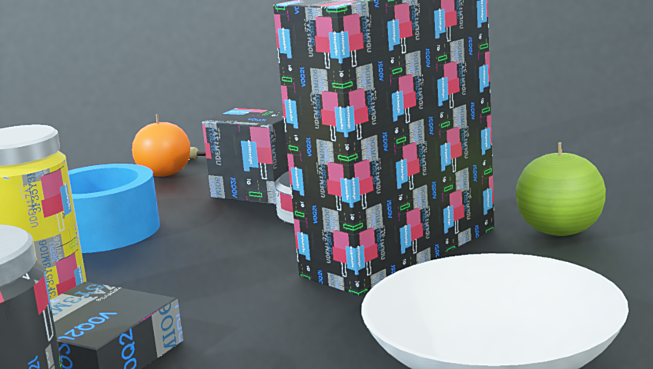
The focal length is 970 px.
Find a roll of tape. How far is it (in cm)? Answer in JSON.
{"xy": [113, 207], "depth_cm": 80.7}
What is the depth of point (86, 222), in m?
0.80
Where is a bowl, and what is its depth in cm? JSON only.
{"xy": [494, 313], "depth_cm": 62.5}
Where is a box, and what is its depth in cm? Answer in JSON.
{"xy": [246, 154], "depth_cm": 89.3}
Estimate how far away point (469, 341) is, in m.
0.60
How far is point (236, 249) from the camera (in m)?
0.79
